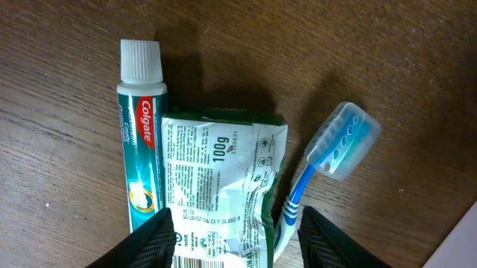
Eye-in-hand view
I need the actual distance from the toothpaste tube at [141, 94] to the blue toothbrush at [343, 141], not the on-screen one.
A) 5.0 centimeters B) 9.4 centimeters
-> B
